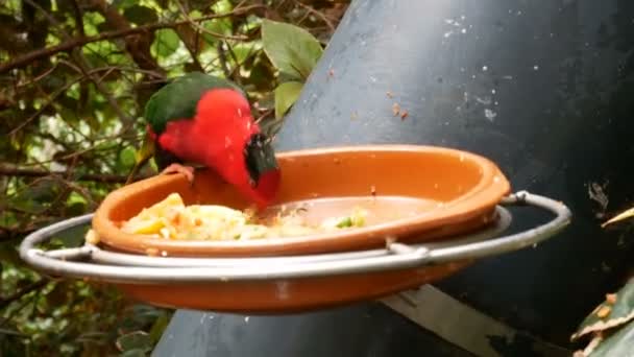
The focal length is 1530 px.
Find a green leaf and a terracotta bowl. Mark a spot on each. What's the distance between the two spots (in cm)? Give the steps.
Green leaf: pixel (290, 48), depth: about 127.8 cm
Terracotta bowl: pixel (331, 192), depth: about 99.8 cm
Gap across the image: about 12.1 cm
Depth gap = 127.8 - 99.8 = 28.0 cm
Straight-line distance = sqrt(gap across the image^2 + depth gap^2) = sqrt(12.1^2 + 28.0^2) = 30.5 cm
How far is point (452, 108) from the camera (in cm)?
102.0
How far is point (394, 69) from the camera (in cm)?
104.3
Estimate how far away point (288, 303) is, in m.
0.82
